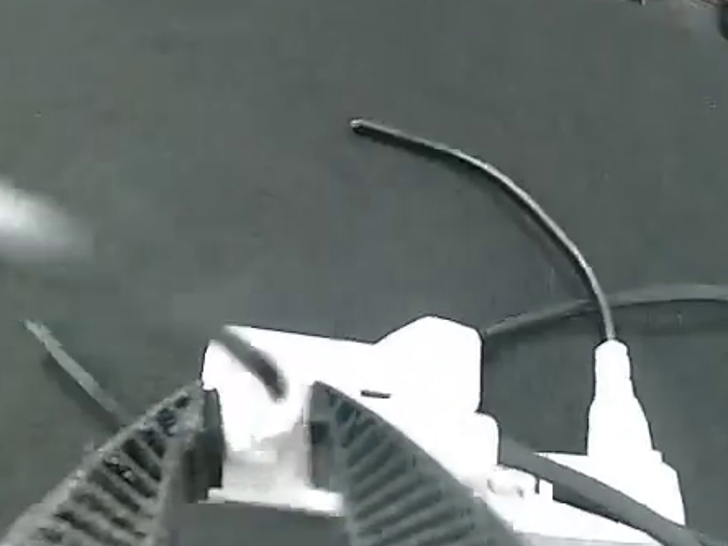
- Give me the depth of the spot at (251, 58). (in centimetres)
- 27.5 centimetres.
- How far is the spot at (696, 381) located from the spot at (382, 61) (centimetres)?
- 15.4 centimetres.
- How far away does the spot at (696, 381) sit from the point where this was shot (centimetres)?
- 23.8 centimetres.
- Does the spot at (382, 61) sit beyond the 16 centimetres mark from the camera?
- Yep.
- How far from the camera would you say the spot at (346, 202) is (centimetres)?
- 25.0 centimetres.
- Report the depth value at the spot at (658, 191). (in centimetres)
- 27.3 centimetres.
